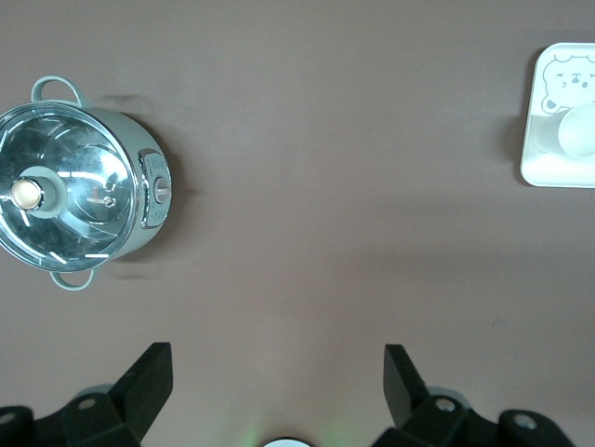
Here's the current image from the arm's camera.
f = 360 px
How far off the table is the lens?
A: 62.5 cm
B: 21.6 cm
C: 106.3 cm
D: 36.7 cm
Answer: A: 62.5 cm
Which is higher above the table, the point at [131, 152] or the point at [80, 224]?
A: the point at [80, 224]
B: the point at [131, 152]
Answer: B: the point at [131, 152]
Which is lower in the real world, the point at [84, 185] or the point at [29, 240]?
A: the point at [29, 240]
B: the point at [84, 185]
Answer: B: the point at [84, 185]
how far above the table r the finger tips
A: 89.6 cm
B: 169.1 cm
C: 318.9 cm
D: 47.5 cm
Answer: D: 47.5 cm
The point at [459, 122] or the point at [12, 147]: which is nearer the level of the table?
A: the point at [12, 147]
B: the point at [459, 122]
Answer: B: the point at [459, 122]
